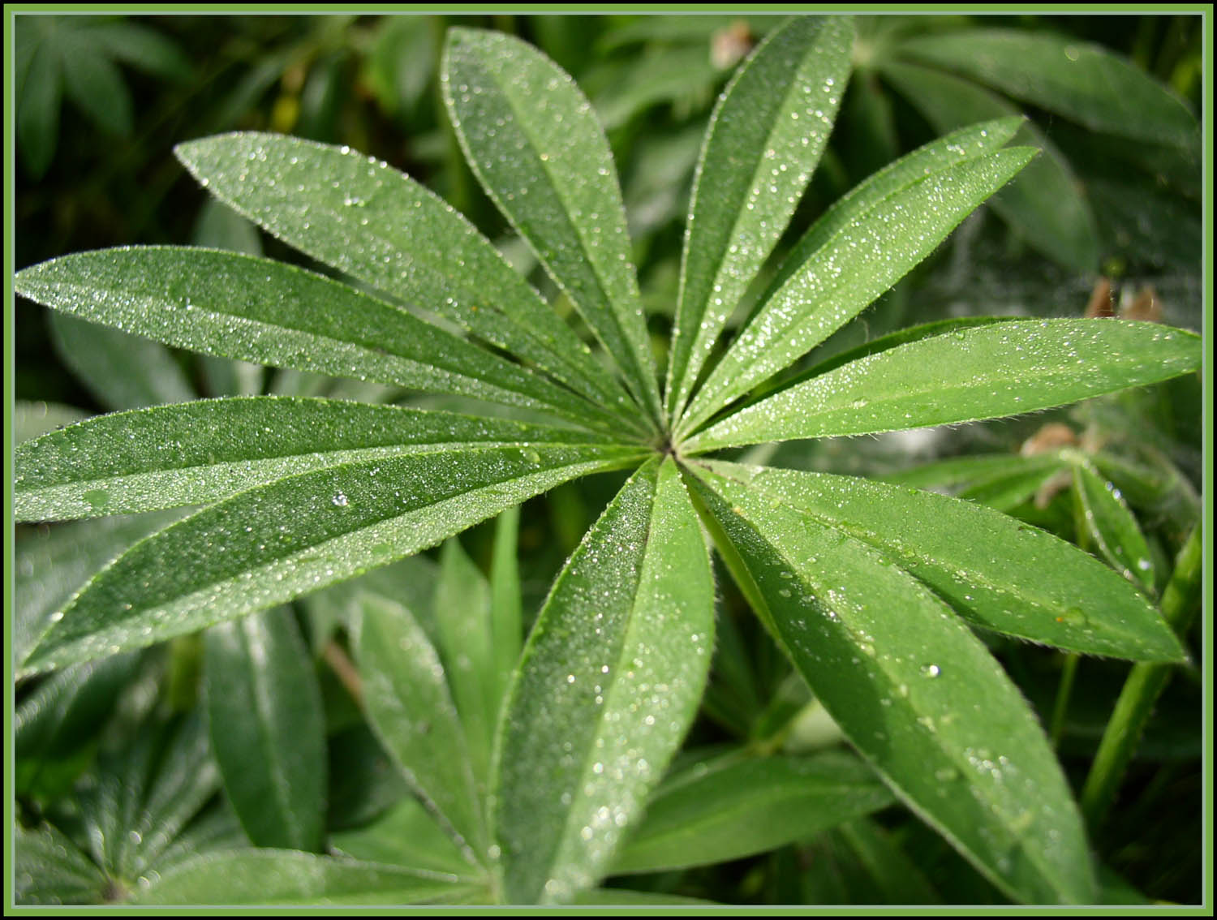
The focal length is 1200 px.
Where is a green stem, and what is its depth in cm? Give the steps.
Position in the image: (1141, 690)
Opposite edges: (1088, 824), (1197, 525)
Apparent size = √((1197 - 1088)² + (824 - 525)²) = 318 px
Actual size ≈ 4.1 cm
Depth = focal length × actual size / apparent size = 1200 × 4.1 / 318 = 15.5 cm
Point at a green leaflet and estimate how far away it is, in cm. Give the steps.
Position in the image: (298, 543)
Opposite edges: (26, 664), (630, 450)
Apparent size = √((630 - 26)² + (664 - 450)²) = 641 px
Actual size ≈ 6.4 cm
Depth = focal length × actual size / apparent size = 1200 × 6.4 / 641 = 12.0 cm
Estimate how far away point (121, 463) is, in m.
0.128
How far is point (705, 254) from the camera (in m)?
0.150
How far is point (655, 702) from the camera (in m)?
0.109
